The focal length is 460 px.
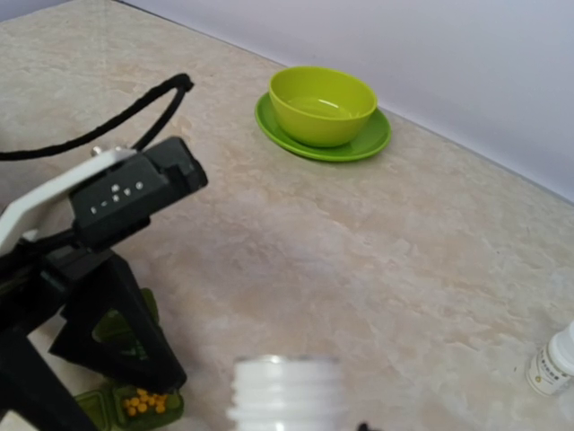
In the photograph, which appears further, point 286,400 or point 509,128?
point 509,128

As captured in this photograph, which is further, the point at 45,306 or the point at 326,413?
the point at 45,306

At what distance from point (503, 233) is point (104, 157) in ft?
1.26

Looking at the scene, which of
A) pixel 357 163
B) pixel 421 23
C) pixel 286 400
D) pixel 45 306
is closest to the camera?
pixel 286 400

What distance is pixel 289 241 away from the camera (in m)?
0.38

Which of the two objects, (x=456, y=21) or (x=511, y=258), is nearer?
(x=511, y=258)

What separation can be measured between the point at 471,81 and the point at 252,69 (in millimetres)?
282

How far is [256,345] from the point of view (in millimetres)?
304

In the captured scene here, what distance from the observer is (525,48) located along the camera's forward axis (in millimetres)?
457

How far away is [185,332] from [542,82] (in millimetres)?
456

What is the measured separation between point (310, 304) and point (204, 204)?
13.2cm

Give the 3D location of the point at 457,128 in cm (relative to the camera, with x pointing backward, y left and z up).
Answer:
(-55.6, -22.3, 11.0)

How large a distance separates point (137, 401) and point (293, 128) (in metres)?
0.29

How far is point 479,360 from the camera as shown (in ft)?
1.03

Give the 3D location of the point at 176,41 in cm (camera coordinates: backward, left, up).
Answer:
(-64.2, 15.7, 25.7)

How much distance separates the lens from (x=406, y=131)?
0.53 m

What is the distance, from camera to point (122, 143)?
0.45 meters

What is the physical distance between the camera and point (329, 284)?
0.35 m

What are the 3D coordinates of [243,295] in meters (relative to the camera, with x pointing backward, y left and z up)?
(-0.333, 0.029, -0.059)

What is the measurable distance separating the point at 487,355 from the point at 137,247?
0.28m

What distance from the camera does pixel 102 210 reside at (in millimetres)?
164

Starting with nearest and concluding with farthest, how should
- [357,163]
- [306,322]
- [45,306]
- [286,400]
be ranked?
1. [286,400]
2. [45,306]
3. [306,322]
4. [357,163]

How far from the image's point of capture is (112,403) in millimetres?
253
